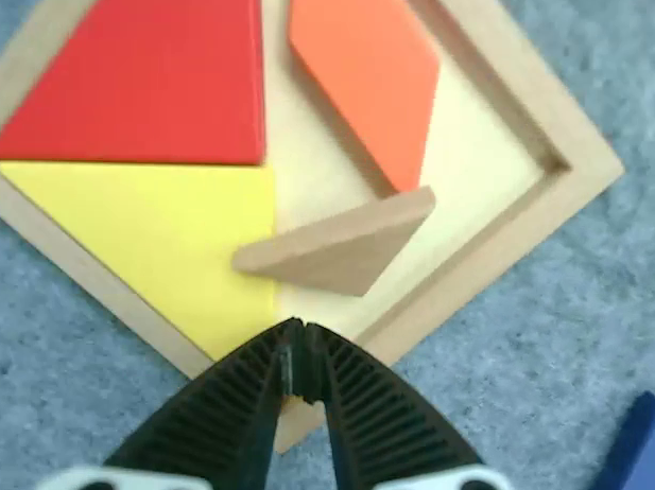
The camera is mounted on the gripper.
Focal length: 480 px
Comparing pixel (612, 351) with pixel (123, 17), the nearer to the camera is pixel (123, 17).
